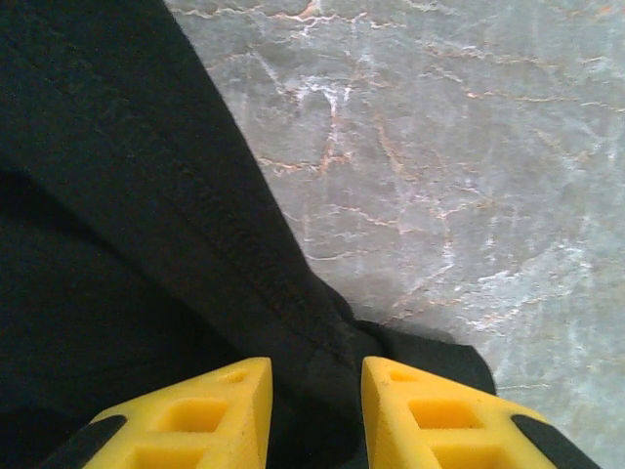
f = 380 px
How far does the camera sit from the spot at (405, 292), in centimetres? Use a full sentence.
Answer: Along the camera's viewing axis, the spot at (405, 292) is 16.1 cm out.
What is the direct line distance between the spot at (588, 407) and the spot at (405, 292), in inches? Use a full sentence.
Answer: A string stretched from the spot at (588, 407) to the spot at (405, 292) would measure 7.7 in.
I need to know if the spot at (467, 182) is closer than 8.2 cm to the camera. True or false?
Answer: False.
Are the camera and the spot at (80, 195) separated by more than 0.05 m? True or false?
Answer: True.
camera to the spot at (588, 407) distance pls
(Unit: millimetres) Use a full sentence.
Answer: Looking through the camera, the spot at (588, 407) is about 253 mm away.
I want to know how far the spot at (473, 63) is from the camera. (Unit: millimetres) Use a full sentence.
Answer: The range from the camera to the spot at (473, 63) is 156 mm.
